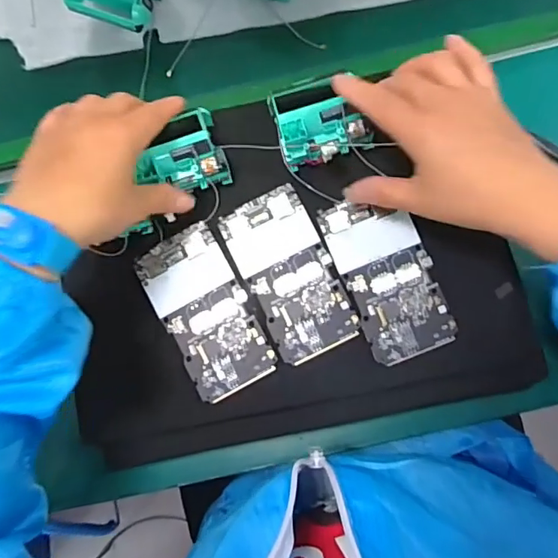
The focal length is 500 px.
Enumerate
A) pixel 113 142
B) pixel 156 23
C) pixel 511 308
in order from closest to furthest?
pixel 113 142, pixel 511 308, pixel 156 23

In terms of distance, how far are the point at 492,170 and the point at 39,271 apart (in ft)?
0.888

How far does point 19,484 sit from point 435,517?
245mm

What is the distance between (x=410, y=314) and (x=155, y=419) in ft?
0.697

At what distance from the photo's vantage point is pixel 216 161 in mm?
382

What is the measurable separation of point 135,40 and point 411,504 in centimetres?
44.5

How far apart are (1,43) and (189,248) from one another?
0.283 metres

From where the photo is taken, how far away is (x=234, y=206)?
0.399 meters

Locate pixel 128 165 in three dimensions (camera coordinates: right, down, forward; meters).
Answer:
(-0.097, -0.073, 0.325)

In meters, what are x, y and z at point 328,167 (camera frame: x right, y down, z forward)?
(0.039, -0.088, 0.393)

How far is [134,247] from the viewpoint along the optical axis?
401 millimetres

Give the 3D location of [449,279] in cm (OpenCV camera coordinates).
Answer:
(13.0, 0.1, 37.4)

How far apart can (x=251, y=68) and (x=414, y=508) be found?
37.6 centimetres

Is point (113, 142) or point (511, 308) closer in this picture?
point (113, 142)

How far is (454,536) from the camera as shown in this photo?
249mm

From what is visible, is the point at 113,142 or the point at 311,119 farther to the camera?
the point at 311,119

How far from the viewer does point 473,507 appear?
0.262m

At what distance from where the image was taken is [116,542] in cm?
110.0

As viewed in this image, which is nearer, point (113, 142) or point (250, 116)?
point (113, 142)

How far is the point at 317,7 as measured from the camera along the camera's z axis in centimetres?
43.6

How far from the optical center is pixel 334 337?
376 mm

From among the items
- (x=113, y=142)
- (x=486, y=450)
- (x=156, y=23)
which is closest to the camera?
(x=113, y=142)

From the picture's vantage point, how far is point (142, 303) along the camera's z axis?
396 millimetres
